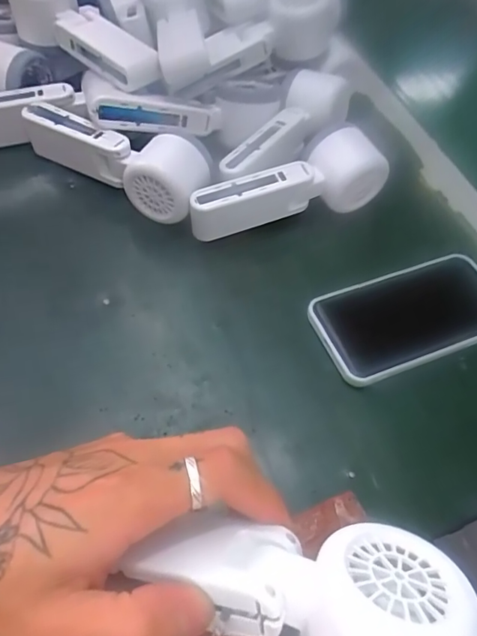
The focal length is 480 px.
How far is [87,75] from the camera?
407 mm

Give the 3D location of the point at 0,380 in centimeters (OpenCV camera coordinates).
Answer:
(-15.3, 4.0, 30.6)

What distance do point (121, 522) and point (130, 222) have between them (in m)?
0.268

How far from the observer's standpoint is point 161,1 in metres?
0.422

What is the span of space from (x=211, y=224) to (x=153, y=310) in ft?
0.279

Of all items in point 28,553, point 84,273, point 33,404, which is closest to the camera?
point 28,553

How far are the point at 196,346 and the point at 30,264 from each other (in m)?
0.144

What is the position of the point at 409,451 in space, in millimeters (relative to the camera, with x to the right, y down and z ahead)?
(107, 83, 299)

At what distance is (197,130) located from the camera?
407 mm

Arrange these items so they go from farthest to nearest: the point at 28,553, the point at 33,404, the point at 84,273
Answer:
the point at 84,273, the point at 33,404, the point at 28,553

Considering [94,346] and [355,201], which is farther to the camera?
[355,201]

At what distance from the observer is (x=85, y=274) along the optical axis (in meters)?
0.355

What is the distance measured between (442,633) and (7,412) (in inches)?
10.04

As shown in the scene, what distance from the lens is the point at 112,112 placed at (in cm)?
37.5

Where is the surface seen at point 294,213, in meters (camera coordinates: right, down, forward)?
(0.047, -0.088, 0.402)

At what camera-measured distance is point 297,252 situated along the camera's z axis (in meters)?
0.390

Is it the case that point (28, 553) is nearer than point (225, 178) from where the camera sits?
Yes

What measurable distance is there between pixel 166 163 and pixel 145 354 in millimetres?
141

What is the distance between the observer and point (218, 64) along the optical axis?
415 mm

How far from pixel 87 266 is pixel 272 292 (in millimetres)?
142

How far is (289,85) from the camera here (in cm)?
42.4

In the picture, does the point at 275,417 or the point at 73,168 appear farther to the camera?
the point at 73,168

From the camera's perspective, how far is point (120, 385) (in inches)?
12.29
